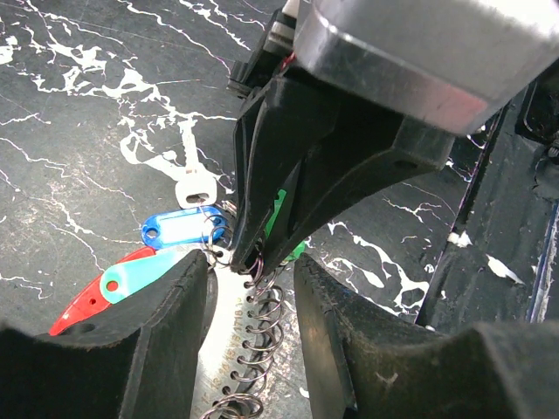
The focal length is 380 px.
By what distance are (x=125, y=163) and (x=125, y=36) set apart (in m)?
0.104

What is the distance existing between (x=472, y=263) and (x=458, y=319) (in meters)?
0.043

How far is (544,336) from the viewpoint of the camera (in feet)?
0.112

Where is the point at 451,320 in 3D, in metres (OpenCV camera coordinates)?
(0.110, 0.072, 0.249)

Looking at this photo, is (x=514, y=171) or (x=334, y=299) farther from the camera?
(x=514, y=171)

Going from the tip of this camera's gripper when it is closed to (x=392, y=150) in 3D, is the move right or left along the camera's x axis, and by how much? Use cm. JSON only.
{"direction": "right", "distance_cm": 4.9}

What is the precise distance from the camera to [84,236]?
0.204 meters

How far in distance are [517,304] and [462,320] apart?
0.047m

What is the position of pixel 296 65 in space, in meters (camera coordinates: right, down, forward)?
(0.005, -0.043, 0.114)

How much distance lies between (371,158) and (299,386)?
5.36 inches

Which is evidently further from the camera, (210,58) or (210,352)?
(210,58)

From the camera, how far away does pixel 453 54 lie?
6.5 cm

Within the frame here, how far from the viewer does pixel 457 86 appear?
70 mm

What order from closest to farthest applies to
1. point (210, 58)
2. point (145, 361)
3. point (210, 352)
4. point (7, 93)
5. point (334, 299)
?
point (145, 361) → point (334, 299) → point (210, 352) → point (7, 93) → point (210, 58)

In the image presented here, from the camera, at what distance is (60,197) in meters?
0.209

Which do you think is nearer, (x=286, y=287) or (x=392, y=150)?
(x=392, y=150)

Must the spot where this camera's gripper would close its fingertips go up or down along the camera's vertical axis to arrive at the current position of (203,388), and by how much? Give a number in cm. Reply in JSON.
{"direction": "down", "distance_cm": 6.9}

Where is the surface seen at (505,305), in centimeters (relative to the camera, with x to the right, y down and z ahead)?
(15.3, 6.6, 26.4)

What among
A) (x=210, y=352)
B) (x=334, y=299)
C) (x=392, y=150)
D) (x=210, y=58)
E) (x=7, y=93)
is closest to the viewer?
(x=334, y=299)

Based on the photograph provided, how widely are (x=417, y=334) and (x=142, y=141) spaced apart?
21.3cm

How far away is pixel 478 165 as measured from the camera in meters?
0.309

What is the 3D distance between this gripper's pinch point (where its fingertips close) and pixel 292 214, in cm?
3.7

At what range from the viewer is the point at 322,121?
121 millimetres

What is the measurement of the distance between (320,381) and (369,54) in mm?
73

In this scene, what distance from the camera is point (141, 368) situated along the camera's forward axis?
0.062m

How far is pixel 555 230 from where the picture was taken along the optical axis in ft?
0.976

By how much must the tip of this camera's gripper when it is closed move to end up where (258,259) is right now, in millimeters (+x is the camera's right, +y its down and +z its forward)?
(1, 8, 55)
